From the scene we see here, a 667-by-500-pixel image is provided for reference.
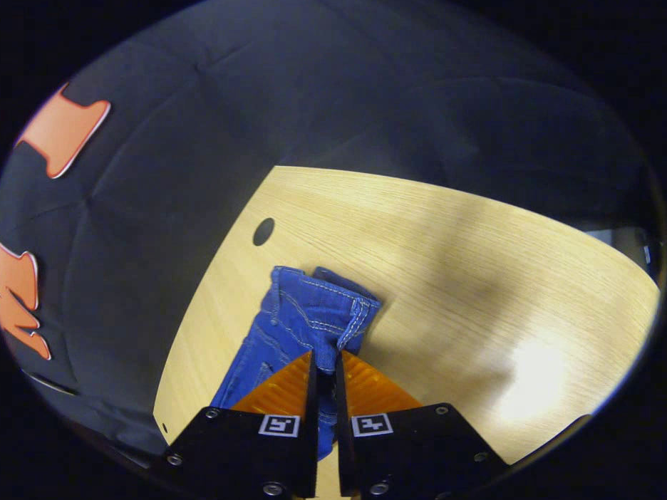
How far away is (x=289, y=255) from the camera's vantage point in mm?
293

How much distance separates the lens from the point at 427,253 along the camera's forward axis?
181mm

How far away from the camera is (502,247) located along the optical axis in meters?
0.140

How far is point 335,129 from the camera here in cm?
46.1

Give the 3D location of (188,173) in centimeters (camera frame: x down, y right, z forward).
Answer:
(-16.6, -26.7, 33.8)

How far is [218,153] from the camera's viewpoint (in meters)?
0.367

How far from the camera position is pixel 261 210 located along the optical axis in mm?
417

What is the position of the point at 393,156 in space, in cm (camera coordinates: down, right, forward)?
(-26.5, 15.0, 51.0)

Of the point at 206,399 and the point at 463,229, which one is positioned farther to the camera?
the point at 206,399

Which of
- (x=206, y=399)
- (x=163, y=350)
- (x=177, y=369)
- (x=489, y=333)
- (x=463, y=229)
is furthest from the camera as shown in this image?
(x=163, y=350)

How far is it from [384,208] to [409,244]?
6.1 centimetres

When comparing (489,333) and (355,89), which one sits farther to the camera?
(355,89)

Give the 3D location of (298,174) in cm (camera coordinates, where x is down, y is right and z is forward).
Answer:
(-16.0, -6.4, 40.0)

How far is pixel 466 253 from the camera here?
15.8 centimetres

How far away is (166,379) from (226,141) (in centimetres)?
69.0

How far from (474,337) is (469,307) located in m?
0.025

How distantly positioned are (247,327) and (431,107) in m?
0.611

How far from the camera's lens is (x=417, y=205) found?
0.209 m

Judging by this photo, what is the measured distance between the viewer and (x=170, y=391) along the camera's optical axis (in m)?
0.351

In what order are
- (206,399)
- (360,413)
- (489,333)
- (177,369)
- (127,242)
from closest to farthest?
(360,413) < (489,333) < (206,399) < (127,242) < (177,369)

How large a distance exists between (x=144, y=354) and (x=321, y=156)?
73.7cm

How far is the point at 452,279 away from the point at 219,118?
0.472m

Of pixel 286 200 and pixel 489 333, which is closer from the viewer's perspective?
pixel 489 333
